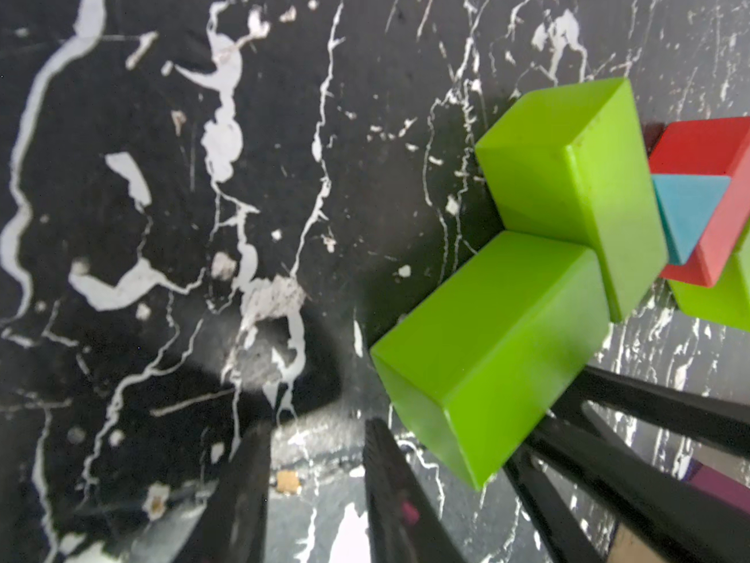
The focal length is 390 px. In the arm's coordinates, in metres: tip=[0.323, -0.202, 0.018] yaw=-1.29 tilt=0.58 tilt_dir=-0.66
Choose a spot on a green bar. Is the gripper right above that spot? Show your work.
Green bar: at (738, 303)
Spot straight below the gripper: (305, 424)
Gap right in the image ≈ 0.185 m
Gap up in the image ≈ 0.009 m
Image right, in the arm's axes = (cos(yaw), sin(yaw)) = (cos(-1.29), sin(-1.29)) = (0.277, -0.961)
Image up, in the arm's axes = (-sin(yaw), cos(yaw)) = (0.961, 0.277)
Move = gap right * image right + gap up * image up = 0.185 * (0.277, -0.961) + 0.009 * (0.961, 0.277) = (0.060, -0.175) m
New position = tip + move = (0.323, -0.202) + (0.060, -0.175) = (0.383, -0.377) m
Distance to move = sqrt(0.060^2 + (-0.175)^2) = 0.185 m
Lined up (within 0.02 m)? 0.185 >= 0.02, so no
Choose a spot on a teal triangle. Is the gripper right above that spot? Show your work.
Teal triangle: at (688, 195)
Spot straight below the gripper: (305, 424)
Gap right in the image ≈ 0.120 m
Gap up in the image ≈ 0.054 m
Image right, in the arm's axes = (cos(yaw), sin(yaw)) = (cos(-1.29), sin(-1.29)) = (0.277, -0.961)
Image up, in the arm's axes = (-sin(yaw), cos(yaw)) = (0.961, 0.277)
Move = gap right * image right + gap up * image up = 0.120 * (0.277, -0.961) + 0.054 * (0.961, 0.277) = (0.085, -0.100) m
New position = tip + move = (0.323, -0.202) + (0.085, -0.100) = (0.408, -0.302) m
Distance to move = sqrt(0.085^2 + (-0.100)^2) = 0.131 m
Lined up (within 0.02 m)? 0.131 >= 0.02, so no
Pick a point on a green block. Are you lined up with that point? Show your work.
Green block: at (562, 159)
Spot straight below the gripper: (305, 424)
Gap right in the image ≈ 0.057 m
Gap up in the image ≈ 0.064 m
Image right, in the arm's axes = (cos(yaw), sin(yaw)) = (cos(-1.29), sin(-1.29)) = (0.277, -0.961)
Image up, in the arm's axes = (-sin(yaw), cos(yaw)) = (0.961, 0.277)
Move = gap right * image right + gap up * image up = 0.057 * (0.277, -0.961) + 0.064 * (0.961, 0.277) = (0.077, -0.037) m
New position = tip + move = (0.323, -0.202) + (0.077, -0.037) = (0.400, -0.239) m
Distance to move = sqrt(0.077^2 + (-0.037)^2) = 0.085 m
Lined up (within 0.02 m)? 0.085 >= 0.02, so no
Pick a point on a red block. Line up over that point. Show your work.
Red block: at (700, 147)
Spot straight below the gripper: (305, 424)
Gap right in the image ≈ 0.162 m
Gap up in the image ≈ 0.069 m
Image right, in the arm's axes = (cos(yaw), sin(yaw)) = (cos(-1.29), sin(-1.29)) = (0.277, -0.961)
Image up, in the arm's axes = (-sin(yaw), cos(yaw)) = (0.961, 0.277)
Move = gap right * image right + gap up * image up = 0.162 * (0.277, -0.961) + 0.069 * (0.961, 0.277) = (0.111, -0.137) m
New position = tip + move = (0.323, -0.202) + (0.111, -0.137) = (0.434, -0.339) m
Distance to move = sqrt(0.111^2 + (-0.137)^2) = 0.176 m
Lined up to begin with (within 0.02 m)? 0.176 >= 0.02, so no
